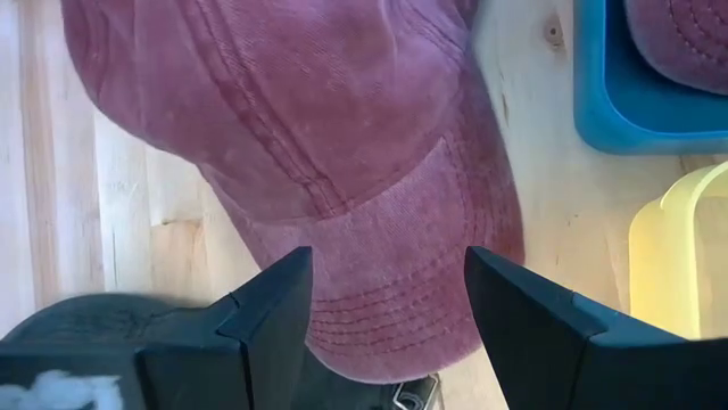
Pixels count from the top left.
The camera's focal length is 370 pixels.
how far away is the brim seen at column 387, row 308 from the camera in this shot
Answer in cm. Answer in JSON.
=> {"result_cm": 18.1}
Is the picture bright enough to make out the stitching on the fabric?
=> Yes, the lighting is bright enough that the rows of stitching are visible.
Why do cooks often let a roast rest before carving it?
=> Resting helps the meat hold on to more of its juices when it's cut.
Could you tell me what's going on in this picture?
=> A gripper's dark fingers are over a dusty pink cap on a wooden surface, with a dark item below it and blue and yellow containers to the right.
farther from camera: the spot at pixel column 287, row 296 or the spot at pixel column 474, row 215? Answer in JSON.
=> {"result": "spot at pixel column 474, row 215"}
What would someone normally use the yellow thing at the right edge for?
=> Holding or storing small items
